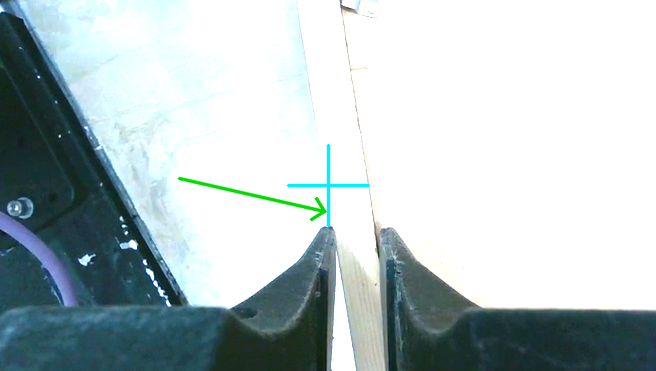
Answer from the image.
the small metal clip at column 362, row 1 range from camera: 0.173 m
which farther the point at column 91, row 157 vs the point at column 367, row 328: The point at column 91, row 157
